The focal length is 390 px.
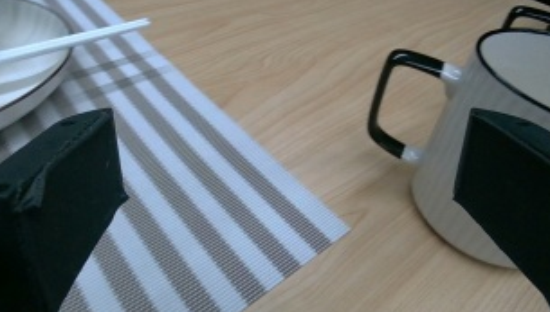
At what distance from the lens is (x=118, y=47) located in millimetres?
329

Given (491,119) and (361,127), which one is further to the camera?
(361,127)

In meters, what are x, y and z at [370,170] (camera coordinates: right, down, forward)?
(0.062, 0.009, 0.257)

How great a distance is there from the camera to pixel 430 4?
480 millimetres

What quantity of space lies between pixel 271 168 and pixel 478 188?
0.541ft

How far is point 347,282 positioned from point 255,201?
2.64 inches

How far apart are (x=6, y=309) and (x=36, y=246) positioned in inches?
0.54

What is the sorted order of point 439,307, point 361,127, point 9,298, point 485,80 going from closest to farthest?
point 9,298 < point 485,80 < point 439,307 < point 361,127

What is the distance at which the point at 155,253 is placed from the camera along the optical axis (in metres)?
0.196

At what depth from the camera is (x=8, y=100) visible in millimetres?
260

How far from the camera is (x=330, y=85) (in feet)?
1.061

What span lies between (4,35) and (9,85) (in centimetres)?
5.7

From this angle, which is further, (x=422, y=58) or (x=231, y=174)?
(x=231, y=174)

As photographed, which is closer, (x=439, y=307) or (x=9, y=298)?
(x=9, y=298)

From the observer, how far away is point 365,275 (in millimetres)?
203

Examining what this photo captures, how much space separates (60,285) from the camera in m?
0.071

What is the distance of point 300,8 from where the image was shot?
425 millimetres

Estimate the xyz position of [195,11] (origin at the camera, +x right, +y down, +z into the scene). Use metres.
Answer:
(-0.081, -0.147, 0.392)

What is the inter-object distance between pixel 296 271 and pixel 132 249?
0.272 ft

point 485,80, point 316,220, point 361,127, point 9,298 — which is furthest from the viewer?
point 361,127

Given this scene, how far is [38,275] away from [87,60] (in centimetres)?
28.8

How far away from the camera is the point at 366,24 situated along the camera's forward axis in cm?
41.7

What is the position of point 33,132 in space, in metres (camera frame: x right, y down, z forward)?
(-0.154, -0.015, 0.245)
